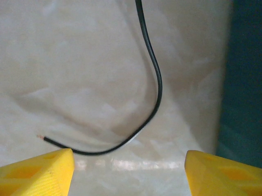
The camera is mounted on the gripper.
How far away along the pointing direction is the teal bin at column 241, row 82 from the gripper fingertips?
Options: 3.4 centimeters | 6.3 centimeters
3.4 centimeters

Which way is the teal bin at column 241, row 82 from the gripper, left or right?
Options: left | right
right

